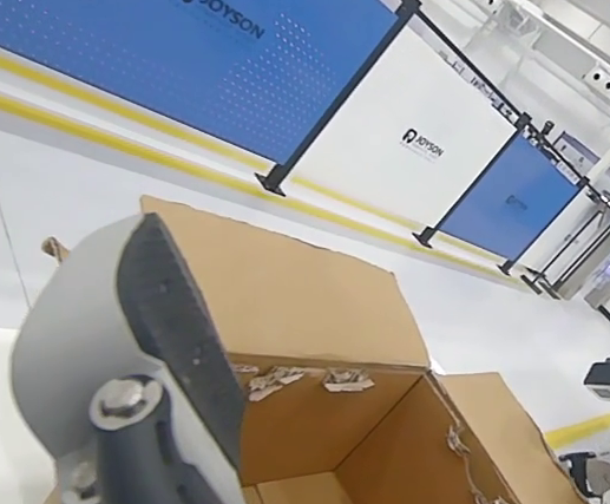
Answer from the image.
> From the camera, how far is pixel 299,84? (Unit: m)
It's roughly 2.578 metres from the lens.
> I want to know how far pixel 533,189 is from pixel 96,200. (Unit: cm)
Close to 321.8 centimetres.
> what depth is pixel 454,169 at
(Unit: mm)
3502 millimetres.
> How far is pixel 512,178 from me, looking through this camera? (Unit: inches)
Looks like 153.0 inches.
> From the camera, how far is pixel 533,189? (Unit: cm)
The camera is 411.1 centimetres from pixel 533,189.
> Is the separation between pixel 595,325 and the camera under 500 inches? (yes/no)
yes
